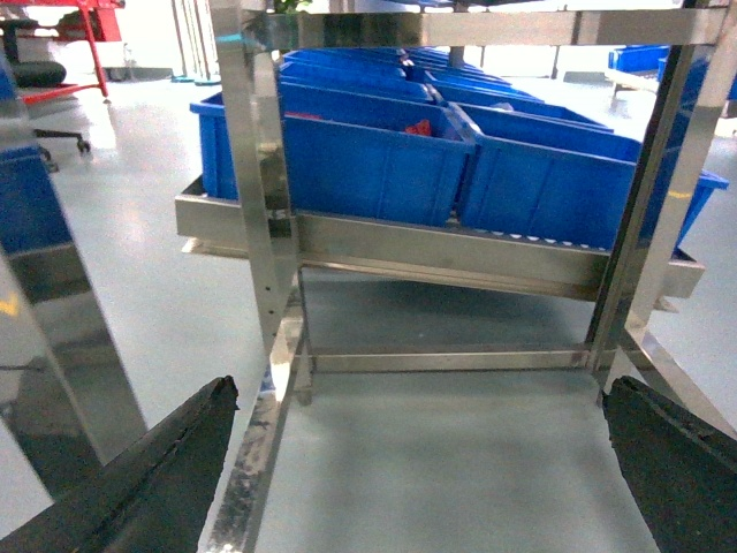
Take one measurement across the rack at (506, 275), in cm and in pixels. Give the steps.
Real size ≈ 82.6 cm
Endpoints: (252, 275), (699, 275)
Apparent size = 699 - 252 = 447 px
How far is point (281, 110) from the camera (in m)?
0.618
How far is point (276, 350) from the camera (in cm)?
70.4
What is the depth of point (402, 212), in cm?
85.6
